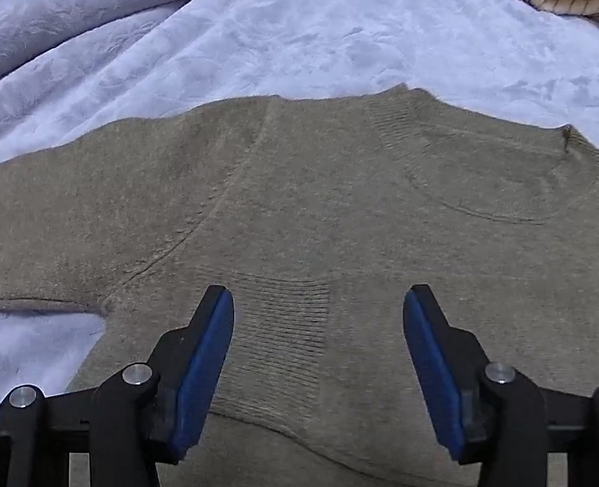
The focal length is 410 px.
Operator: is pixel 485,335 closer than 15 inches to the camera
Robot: Yes.
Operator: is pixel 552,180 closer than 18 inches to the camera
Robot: Yes.
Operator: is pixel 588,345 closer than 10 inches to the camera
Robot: Yes.
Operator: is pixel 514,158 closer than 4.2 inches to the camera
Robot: No.
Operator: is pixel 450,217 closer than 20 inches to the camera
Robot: Yes.
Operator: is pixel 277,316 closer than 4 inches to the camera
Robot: No.
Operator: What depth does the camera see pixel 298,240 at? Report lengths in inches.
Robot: 9.1 inches.
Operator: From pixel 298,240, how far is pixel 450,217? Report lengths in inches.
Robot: 3.7 inches.
